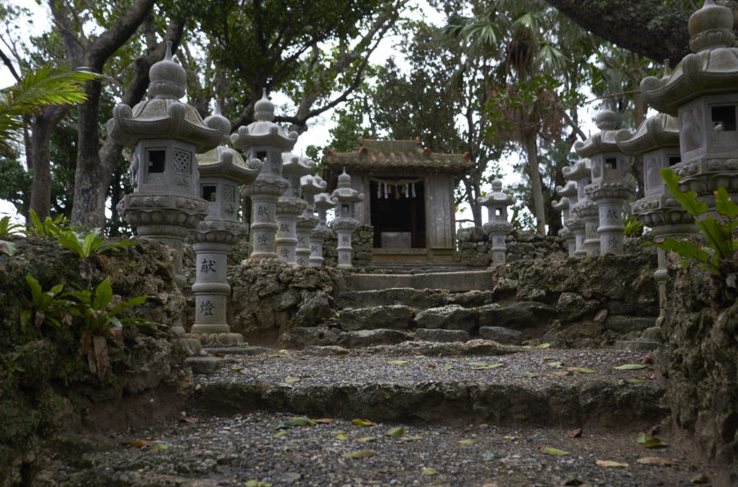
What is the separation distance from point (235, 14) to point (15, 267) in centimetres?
1204

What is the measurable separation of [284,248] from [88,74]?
13.8 ft

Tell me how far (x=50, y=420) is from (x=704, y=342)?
11.8ft

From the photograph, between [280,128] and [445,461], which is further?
[280,128]

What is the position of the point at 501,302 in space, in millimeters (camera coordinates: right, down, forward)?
(1751, 781, 7122)

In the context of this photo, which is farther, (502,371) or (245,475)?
(502,371)

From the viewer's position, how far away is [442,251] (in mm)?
16878

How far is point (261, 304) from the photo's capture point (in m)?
7.15

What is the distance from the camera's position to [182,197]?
5.18 metres

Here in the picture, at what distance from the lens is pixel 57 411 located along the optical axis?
3066mm

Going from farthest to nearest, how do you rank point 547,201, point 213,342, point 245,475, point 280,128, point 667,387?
point 547,201 → point 280,128 → point 213,342 → point 667,387 → point 245,475

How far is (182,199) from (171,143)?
59cm

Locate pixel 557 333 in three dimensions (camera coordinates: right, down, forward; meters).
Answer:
(2.18, 1.04, 6.23)

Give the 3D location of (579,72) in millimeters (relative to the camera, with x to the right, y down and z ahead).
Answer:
(5717, -4646, 14710)

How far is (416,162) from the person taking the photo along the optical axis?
16621 millimetres

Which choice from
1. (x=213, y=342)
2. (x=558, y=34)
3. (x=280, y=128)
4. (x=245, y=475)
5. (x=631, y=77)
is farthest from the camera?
(x=558, y=34)

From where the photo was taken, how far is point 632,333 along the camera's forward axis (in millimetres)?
5791

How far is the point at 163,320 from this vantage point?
13.3ft

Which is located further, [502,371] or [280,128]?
[280,128]

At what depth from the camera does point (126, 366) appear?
11.6 feet

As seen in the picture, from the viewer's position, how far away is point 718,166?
4.21 meters

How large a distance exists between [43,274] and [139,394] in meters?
1.02

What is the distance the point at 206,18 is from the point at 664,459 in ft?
38.8
